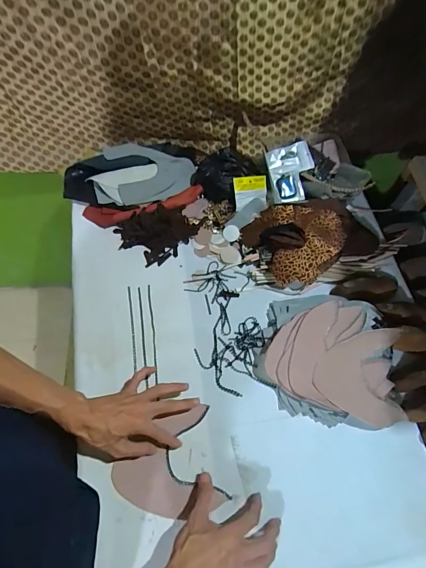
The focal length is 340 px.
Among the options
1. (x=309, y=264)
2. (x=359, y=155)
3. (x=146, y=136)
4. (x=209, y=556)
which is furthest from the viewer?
(x=359, y=155)

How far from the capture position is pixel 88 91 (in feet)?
2.344

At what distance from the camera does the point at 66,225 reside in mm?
1196

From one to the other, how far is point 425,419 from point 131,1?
868 millimetres

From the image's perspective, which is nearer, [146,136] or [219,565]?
[219,565]

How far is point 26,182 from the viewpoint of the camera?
1.046 m

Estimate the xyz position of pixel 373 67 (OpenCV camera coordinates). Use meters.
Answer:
(0.344, -0.464, 0.727)

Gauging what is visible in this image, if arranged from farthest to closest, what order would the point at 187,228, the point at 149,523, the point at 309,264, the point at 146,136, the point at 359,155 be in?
1. the point at 359,155
2. the point at 146,136
3. the point at 187,228
4. the point at 309,264
5. the point at 149,523

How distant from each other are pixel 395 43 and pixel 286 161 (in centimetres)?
30.0

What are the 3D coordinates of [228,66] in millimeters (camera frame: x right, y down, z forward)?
(32, -438, 684)

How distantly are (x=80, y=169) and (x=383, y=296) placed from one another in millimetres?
708

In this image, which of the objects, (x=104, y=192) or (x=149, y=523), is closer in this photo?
(x=149, y=523)

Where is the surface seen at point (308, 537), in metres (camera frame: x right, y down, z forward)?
(0.147, 0.389, 0.521)

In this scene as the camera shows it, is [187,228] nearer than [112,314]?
No

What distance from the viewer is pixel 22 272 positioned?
52.98 inches

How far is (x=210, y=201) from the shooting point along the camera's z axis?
2.528 ft

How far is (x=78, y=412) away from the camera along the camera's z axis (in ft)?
1.514

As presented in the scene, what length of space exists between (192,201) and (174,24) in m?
0.321

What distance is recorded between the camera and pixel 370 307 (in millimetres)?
629

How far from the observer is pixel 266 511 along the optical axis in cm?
52.2

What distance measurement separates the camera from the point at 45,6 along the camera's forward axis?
568 millimetres

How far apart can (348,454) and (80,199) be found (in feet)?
2.410

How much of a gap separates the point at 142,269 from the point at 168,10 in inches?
18.30
